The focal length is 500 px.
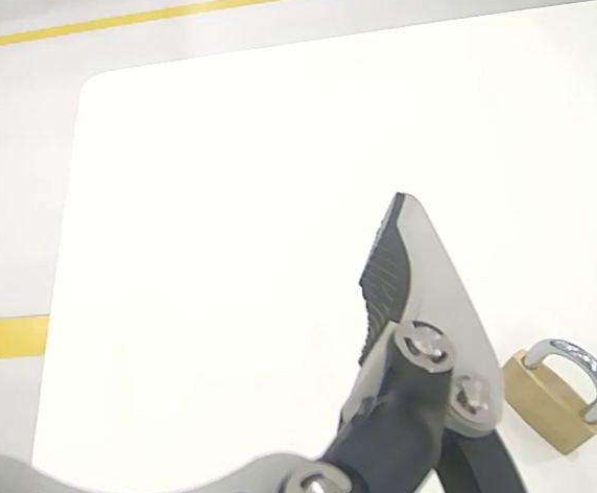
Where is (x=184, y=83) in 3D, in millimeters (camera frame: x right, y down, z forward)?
(-104, -155, 457)

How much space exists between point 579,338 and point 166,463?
23.7 centimetres

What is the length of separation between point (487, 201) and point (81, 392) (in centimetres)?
29.6

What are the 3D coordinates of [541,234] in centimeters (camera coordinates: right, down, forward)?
(15.2, -0.9, 37.1)

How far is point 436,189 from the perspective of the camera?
1.280 feet

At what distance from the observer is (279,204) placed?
1.231 feet

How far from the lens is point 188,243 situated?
349 millimetres

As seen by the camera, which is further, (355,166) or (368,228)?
(355,166)

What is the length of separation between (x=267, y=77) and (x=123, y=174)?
0.169 meters

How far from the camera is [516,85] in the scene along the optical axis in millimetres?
463

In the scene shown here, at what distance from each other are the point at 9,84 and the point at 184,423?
73.05 inches

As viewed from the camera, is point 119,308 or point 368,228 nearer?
point 119,308

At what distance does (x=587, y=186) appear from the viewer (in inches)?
15.62

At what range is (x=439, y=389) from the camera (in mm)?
93

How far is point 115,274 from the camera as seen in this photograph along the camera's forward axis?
13.03 inches

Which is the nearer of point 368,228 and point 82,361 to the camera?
point 82,361

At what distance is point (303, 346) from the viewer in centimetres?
31.4

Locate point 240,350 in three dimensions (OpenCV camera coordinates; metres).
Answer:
(-0.034, 0.062, 0.308)

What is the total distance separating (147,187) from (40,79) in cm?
165.2

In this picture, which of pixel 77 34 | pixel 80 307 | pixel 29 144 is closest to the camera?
pixel 80 307

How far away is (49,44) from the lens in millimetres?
1820

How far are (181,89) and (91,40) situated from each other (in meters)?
1.708

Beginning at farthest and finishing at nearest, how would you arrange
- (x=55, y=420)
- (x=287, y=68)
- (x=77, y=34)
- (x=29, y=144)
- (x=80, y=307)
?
(x=77, y=34)
(x=29, y=144)
(x=287, y=68)
(x=80, y=307)
(x=55, y=420)
